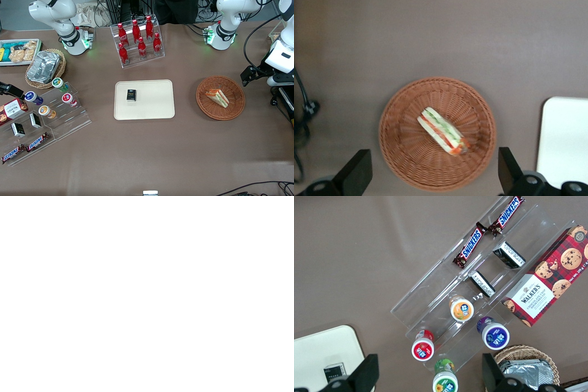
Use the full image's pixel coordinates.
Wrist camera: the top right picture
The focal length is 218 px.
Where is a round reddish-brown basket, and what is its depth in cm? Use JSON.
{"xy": [404, 158], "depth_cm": 57.4}
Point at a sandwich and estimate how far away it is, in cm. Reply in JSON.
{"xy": [445, 131], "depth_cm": 49.9}
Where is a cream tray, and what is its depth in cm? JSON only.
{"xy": [574, 130], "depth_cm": 60.9}
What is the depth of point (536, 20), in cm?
59.3
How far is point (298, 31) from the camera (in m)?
0.572
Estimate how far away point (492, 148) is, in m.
0.550
